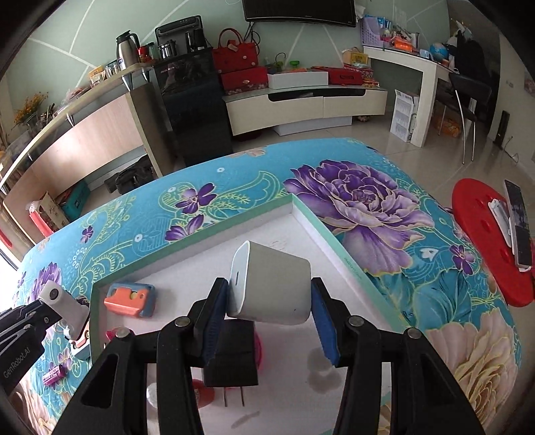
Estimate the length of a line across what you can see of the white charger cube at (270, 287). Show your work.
Real size ≈ 3.9 cm
Edges: (266, 322), (275, 249)
Apparent size = √((275 − 266)² + (322 − 249)²) = 74 px
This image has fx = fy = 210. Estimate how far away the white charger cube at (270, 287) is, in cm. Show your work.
Distance = focal length × real size / apparent size = 210 × 3.9 / 74 = 11.1 cm
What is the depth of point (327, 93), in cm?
114.2
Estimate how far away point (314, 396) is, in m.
0.12
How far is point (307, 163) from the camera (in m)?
0.32
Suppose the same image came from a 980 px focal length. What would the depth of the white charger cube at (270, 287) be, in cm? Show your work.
Distance = focal length × real size / apparent size = 980 × 3.9 / 74 = 51.6 cm
